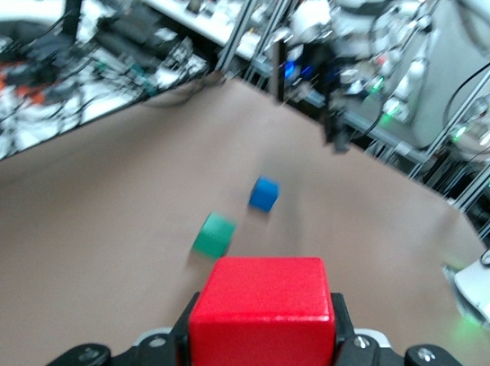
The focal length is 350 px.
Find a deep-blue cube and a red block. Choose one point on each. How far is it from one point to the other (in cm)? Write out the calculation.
Deep-blue cube: at (265, 191), depth ≈ 74.2 cm
Red block: at (262, 318), depth ≈ 11.9 cm
Difference in the image plane ≈ 4.7 cm
Depth difference = 74.2 − 11.9 = 62.3 cm
Straight-line distance = √(difference in the image plane² + depth difference²) = √(4.7² + 62.3²) = 62.5 cm
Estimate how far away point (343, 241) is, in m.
0.817
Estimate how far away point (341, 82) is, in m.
0.527
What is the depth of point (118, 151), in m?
0.681
